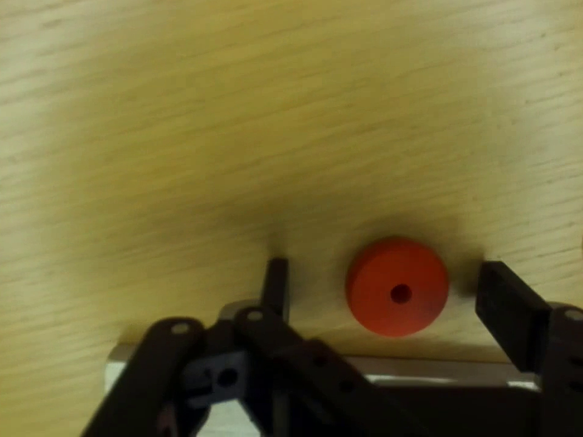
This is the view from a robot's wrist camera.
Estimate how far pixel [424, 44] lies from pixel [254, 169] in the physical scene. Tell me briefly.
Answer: approx 2.7 inches
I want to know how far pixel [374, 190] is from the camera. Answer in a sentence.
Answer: The camera is 6.2 inches from pixel [374, 190].
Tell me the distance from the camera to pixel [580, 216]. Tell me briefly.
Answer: Approximately 6.4 inches.
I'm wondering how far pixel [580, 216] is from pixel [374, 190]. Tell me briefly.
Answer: About 3.1 inches apart.
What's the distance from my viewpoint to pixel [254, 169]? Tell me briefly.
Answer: About 6.1 inches from the camera.
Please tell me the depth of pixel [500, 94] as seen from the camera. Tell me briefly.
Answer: Around 5.9 inches.
